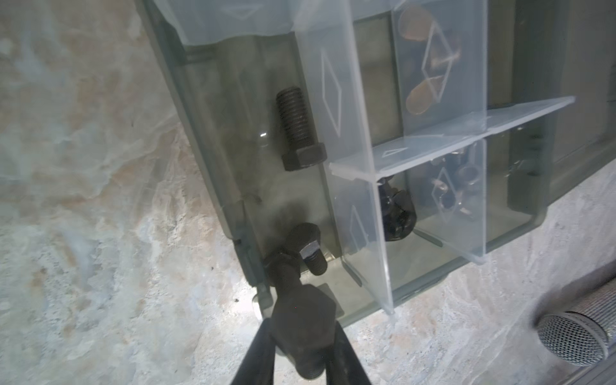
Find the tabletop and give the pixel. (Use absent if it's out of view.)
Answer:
(99,200)
